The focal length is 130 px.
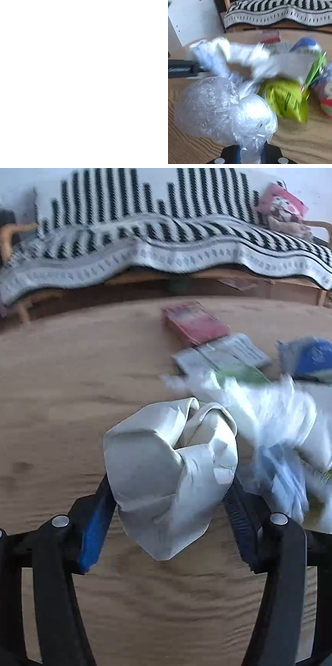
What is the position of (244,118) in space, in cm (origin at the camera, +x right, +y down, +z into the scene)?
(-0.4, 2.8, 10.0)

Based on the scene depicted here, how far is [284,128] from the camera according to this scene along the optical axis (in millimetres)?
167

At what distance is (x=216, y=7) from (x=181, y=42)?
78.0 centimetres

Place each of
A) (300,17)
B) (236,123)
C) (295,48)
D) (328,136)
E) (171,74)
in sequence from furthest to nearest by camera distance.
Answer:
(300,17), (295,48), (328,136), (171,74), (236,123)

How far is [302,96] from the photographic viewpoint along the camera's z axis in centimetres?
15.6

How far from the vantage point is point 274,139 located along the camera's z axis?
0.519ft

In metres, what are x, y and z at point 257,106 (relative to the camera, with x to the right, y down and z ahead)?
(0.007, 0.021, 0.109)

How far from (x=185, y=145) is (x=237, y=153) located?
14.8 cm

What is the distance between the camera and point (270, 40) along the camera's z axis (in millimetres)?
341

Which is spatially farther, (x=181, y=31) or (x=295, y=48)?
(x=181, y=31)

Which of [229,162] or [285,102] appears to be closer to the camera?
[229,162]

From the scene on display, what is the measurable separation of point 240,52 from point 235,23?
1.08 m

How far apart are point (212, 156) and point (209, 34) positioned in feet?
5.43

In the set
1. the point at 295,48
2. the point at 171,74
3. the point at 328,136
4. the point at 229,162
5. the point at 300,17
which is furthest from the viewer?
the point at 300,17

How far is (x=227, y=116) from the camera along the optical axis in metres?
0.10

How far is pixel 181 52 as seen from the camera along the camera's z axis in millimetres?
528

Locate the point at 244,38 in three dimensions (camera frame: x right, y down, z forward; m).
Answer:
(-0.019, -0.152, 0.442)

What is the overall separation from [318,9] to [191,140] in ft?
3.52

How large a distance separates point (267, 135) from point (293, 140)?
7.1 cm

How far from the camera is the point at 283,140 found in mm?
154

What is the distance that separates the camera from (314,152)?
0.13 metres

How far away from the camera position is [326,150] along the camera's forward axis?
12.7 cm

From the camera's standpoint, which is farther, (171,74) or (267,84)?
(267,84)
